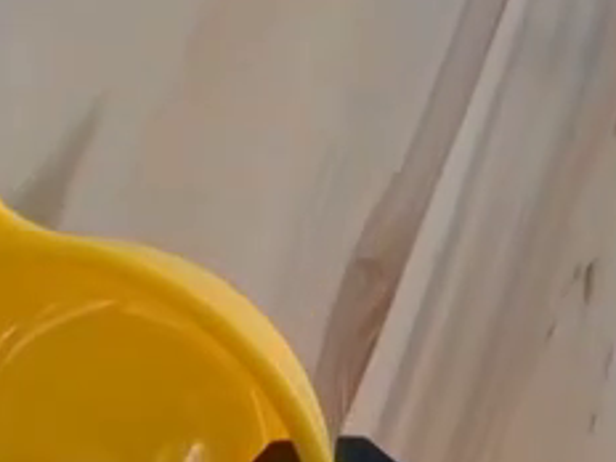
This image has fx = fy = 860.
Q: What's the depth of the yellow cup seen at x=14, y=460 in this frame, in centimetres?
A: 12.1 centimetres.
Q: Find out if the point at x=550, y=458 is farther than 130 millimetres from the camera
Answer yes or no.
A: Yes.
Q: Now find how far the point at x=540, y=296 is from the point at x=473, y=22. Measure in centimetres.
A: 9.3 centimetres.
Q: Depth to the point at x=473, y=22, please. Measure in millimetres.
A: 290 millimetres.
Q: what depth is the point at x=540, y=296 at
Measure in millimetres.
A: 257 millimetres.
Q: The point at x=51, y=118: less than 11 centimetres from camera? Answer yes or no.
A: No.
